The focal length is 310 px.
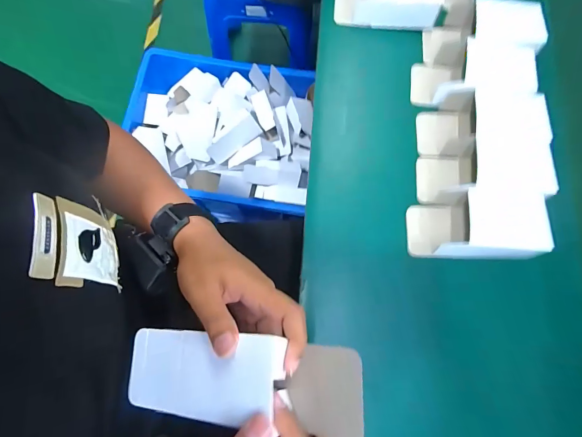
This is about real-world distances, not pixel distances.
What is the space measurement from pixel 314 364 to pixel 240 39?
150.2 centimetres

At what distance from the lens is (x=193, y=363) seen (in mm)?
254

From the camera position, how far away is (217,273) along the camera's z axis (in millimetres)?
260

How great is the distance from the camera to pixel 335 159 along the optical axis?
0.420 meters

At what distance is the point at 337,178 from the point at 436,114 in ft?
0.531

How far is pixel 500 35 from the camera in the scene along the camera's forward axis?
40.6 centimetres

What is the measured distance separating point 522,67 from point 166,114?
0.835 metres

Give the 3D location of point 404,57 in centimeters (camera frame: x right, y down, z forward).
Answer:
(16.5, -23.5, 44.8)

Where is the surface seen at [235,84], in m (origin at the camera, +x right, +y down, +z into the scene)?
(-0.158, -0.384, 0.880)

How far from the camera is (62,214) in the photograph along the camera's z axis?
0.232 meters

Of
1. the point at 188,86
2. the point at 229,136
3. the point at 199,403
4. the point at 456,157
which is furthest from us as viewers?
the point at 188,86

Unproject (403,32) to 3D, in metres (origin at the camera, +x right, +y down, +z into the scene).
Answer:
(0.168, -0.277, 0.459)

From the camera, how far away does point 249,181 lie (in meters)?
0.810

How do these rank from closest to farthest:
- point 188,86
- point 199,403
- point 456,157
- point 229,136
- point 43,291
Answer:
point 43,291
point 199,403
point 456,157
point 229,136
point 188,86

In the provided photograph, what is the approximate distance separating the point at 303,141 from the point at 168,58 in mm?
464

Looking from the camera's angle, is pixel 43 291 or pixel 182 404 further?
pixel 182 404

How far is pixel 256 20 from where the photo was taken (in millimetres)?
887

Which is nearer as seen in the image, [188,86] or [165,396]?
[165,396]

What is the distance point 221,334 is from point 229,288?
0.128 ft

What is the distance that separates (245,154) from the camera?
80.5cm

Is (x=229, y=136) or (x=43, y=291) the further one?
(x=229, y=136)

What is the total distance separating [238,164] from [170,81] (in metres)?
0.342

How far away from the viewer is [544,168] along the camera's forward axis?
0.365 meters
